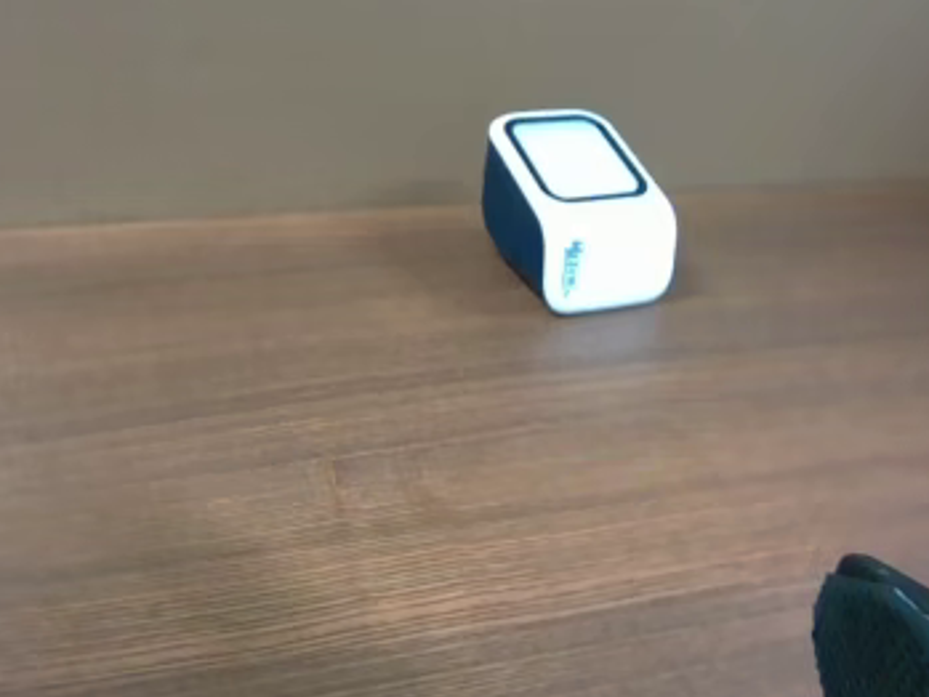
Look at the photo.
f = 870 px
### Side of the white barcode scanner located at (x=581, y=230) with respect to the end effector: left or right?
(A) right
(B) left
A

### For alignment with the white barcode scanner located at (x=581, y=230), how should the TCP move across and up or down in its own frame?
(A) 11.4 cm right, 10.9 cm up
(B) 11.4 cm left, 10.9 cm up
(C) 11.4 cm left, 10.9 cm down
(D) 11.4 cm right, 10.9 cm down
D

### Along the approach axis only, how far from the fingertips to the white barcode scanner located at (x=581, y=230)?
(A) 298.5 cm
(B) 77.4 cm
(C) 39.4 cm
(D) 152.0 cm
C

